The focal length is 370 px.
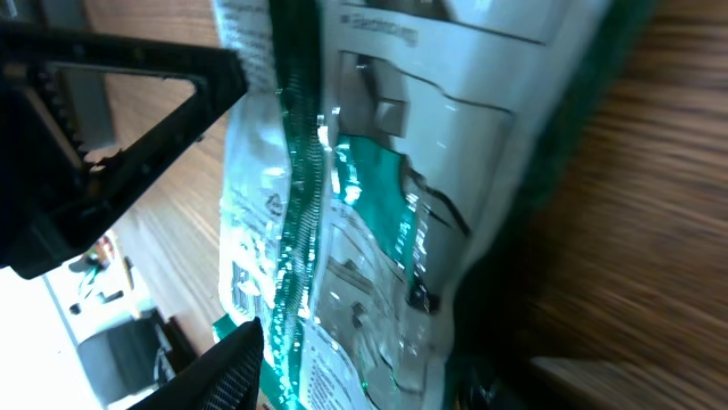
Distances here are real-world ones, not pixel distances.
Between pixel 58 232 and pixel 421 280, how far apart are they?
0.318 feet

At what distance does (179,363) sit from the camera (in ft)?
1.277

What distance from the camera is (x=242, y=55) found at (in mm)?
129

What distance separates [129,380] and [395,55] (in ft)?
8.715

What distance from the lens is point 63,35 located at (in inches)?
3.80

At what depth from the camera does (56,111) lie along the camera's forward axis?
0.341ft

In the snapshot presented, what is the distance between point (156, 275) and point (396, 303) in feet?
1.439

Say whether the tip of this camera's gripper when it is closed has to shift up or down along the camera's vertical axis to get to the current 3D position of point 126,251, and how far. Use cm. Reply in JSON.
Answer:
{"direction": "down", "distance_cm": 4.2}

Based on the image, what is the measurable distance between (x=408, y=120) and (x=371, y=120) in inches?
0.45

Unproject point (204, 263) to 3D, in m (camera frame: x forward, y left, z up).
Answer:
(0.265, 0.113, -0.043)

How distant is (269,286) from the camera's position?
15.0cm

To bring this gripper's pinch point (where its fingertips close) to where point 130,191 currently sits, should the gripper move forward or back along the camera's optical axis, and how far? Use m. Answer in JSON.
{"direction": "forward", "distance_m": 0.019}

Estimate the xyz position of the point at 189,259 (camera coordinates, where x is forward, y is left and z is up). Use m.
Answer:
(0.296, 0.138, -0.044)

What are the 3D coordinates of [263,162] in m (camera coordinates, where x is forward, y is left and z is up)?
(0.135, 0.036, 0.015)

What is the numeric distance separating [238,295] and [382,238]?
11.3 cm

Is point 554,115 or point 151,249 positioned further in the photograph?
point 151,249

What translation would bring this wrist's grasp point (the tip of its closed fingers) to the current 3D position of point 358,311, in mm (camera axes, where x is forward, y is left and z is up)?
(10, 0, 5)

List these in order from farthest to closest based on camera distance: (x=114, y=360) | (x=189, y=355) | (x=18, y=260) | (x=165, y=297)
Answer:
(x=114, y=360) → (x=165, y=297) → (x=189, y=355) → (x=18, y=260)

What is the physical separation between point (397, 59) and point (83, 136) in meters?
0.404

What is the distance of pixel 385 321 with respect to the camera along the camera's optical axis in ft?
0.315

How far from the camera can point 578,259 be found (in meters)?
0.068

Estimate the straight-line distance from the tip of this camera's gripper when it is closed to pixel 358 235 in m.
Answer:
0.027

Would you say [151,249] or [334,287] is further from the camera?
[151,249]

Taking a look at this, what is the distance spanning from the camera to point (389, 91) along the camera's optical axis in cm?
7.7

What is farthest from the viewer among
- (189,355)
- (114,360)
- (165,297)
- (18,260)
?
(114,360)

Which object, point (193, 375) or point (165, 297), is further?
point (165, 297)

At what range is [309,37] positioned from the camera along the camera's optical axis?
91mm
